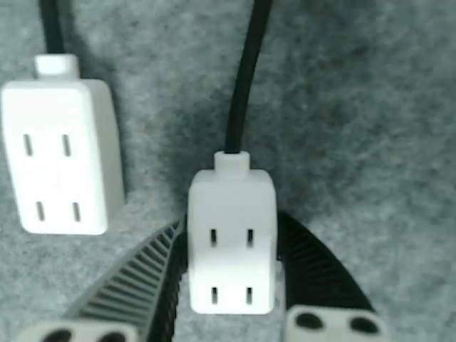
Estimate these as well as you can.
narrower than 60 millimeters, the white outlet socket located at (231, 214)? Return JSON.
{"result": true}
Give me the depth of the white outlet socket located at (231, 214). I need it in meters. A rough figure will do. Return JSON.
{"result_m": 0.10}
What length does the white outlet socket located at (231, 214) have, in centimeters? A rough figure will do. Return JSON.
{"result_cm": 6}
